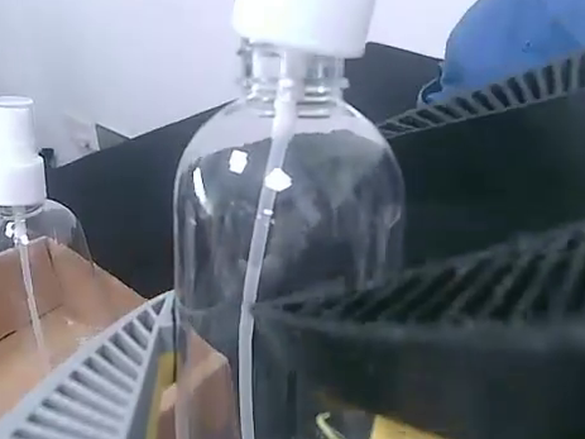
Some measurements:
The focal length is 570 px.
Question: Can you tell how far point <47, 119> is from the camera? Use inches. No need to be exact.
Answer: about 56 in

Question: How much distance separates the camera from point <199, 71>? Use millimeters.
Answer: about 1030 mm

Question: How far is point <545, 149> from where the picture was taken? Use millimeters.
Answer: about 101 mm

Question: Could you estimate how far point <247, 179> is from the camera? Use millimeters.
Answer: about 111 mm

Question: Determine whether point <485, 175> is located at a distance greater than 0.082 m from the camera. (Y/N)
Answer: Y

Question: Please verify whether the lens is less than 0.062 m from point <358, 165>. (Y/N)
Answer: N

